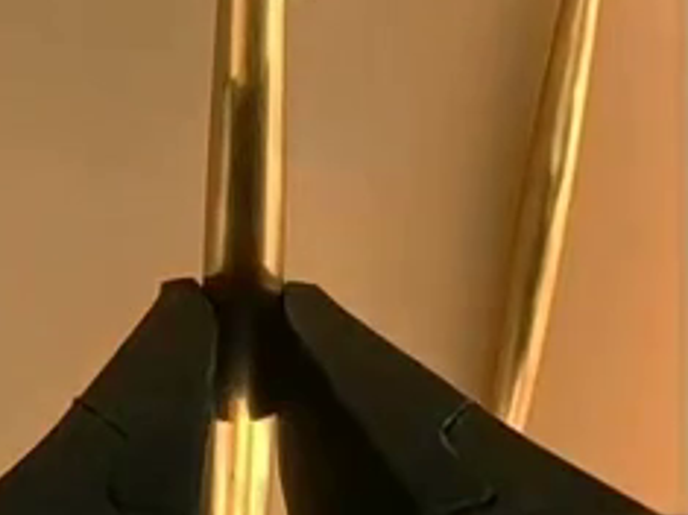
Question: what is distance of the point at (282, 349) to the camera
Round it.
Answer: 10 centimeters from the camera.

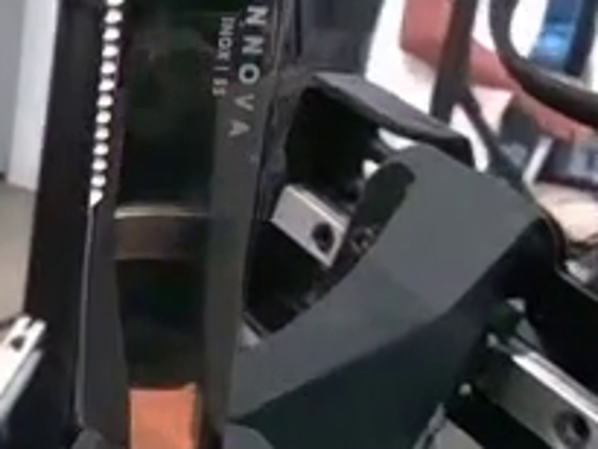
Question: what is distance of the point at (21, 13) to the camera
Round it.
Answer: 421 centimeters from the camera.

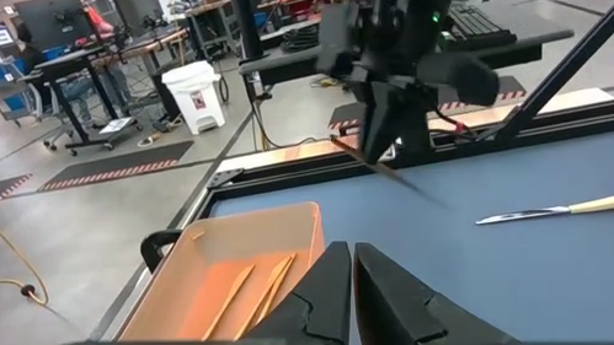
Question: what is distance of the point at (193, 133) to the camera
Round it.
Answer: 391 centimeters from the camera.

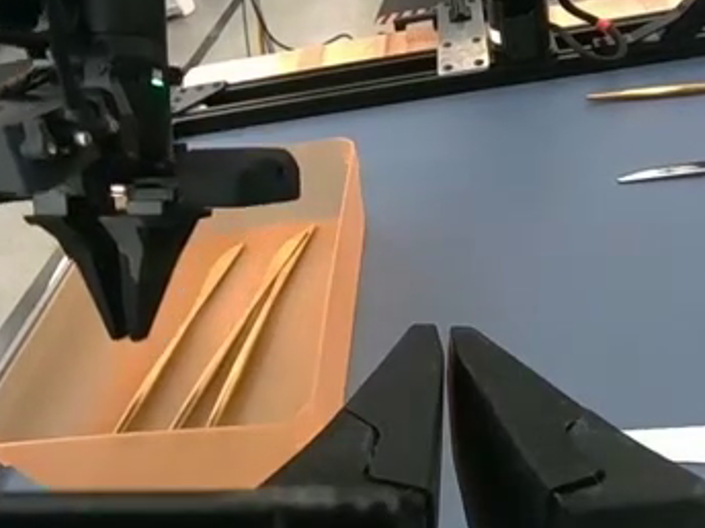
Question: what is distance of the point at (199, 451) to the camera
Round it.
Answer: 33 centimeters from the camera.

